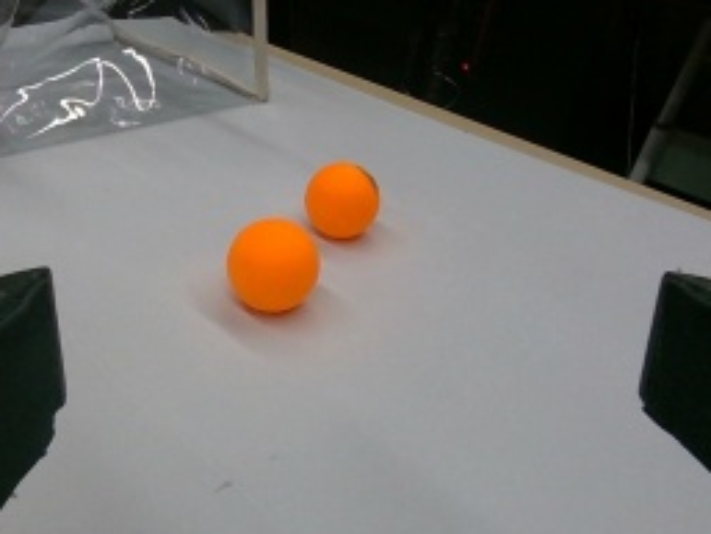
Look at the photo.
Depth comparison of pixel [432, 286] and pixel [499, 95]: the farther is pixel [499, 95].
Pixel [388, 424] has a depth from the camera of 9 inches.
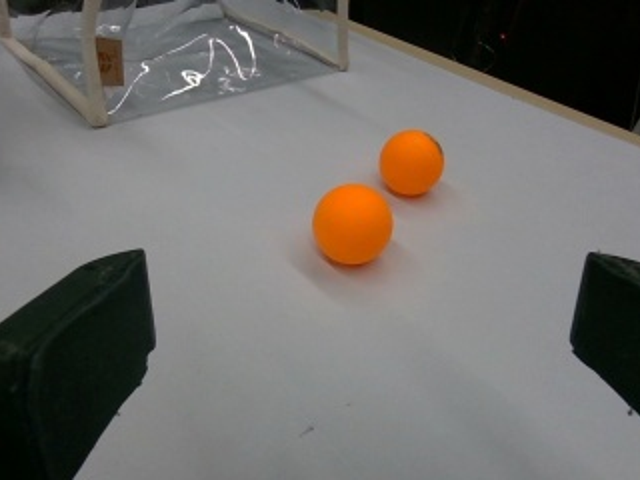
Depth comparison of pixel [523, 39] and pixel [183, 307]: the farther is pixel [523, 39].
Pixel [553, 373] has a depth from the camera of 7 inches.
